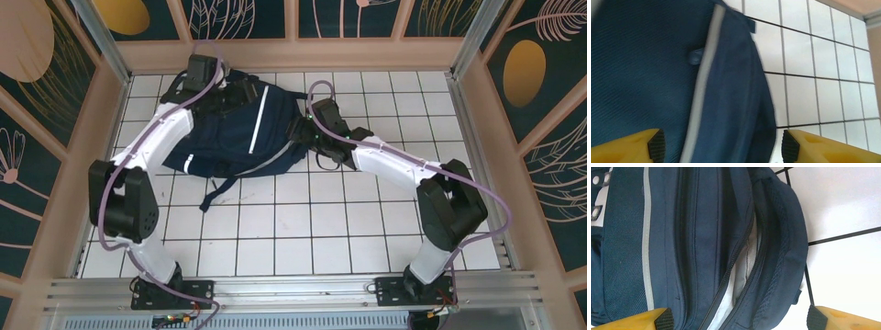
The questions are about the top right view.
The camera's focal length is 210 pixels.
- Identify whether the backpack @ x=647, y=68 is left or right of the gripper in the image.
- To bring the tool in line with the backpack @ x=647, y=68, nudge it left.
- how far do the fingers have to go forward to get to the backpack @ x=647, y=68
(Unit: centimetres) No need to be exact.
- Depth-wise, along the approach, the backpack @ x=647, y=68 lies in front of the fingers by 10 centimetres.
